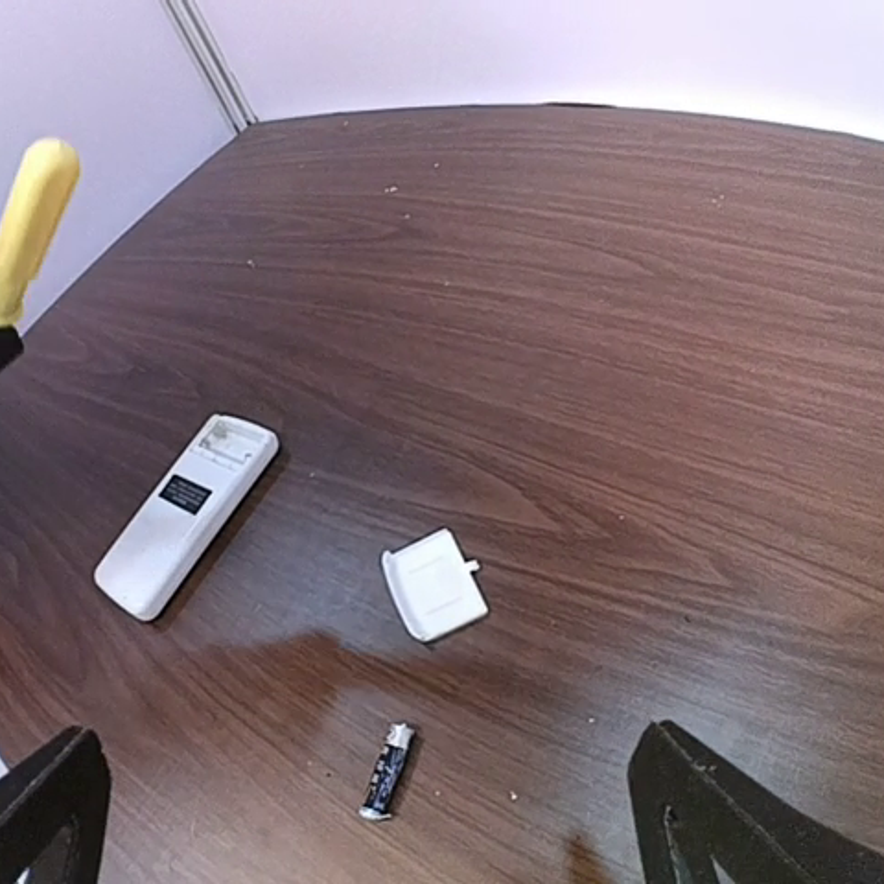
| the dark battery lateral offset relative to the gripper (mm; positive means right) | +10 |
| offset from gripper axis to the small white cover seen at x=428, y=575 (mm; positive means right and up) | [+29, -84] |
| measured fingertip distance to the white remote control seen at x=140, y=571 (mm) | 266 |
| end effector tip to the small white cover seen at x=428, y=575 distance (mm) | 193 |
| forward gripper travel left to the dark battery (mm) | 94 |
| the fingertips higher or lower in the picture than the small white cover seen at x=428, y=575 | lower |
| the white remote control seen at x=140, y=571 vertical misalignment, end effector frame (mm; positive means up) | -112 |
